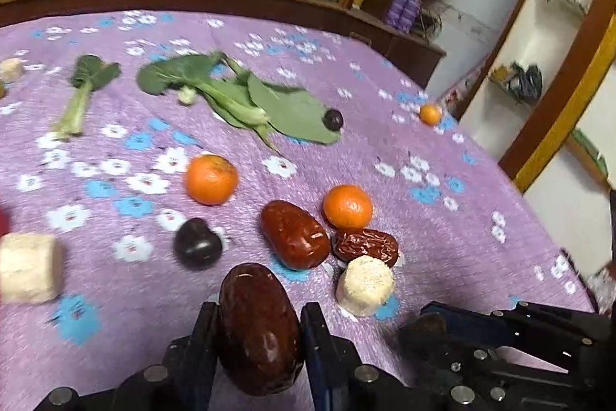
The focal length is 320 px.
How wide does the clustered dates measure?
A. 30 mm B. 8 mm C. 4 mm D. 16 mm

A

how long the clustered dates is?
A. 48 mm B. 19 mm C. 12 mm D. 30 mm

A

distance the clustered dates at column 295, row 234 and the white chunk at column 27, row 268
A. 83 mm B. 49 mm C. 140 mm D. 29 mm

C

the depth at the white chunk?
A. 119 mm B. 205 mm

A

